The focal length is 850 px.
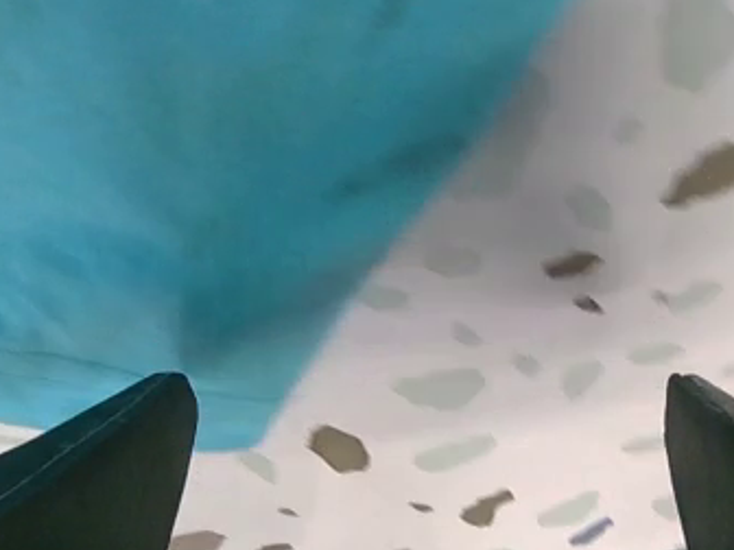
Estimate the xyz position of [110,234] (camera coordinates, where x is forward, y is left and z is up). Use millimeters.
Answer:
(155, 44, 7)

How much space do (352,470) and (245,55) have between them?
4.60 inches

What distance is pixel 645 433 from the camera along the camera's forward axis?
0.20 metres

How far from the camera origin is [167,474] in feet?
0.46

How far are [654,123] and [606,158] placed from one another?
0.40 inches

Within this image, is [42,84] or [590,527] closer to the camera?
[42,84]

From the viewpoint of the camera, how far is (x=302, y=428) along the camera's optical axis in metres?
0.20

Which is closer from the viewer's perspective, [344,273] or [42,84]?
[42,84]

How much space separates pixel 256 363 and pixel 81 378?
0.118 feet

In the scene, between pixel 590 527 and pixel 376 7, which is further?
pixel 590 527

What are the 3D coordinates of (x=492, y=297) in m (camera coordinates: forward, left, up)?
(0.166, -0.025, -0.004)

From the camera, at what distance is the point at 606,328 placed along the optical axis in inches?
6.76

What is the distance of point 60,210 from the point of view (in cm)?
15.2

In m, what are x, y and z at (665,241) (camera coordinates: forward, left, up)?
(0.153, -0.055, 0.006)

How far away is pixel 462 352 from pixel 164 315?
6.0 cm

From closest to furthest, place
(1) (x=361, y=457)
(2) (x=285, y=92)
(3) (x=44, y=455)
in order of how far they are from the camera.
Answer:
(3) (x=44, y=455) → (2) (x=285, y=92) → (1) (x=361, y=457)

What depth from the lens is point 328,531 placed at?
0.23 meters

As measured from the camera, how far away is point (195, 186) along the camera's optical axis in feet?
0.48

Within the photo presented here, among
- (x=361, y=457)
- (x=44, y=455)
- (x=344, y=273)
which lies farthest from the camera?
(x=361, y=457)

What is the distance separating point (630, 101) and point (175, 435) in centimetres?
9.1

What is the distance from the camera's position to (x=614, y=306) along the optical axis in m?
0.17

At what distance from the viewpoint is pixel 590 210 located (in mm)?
148
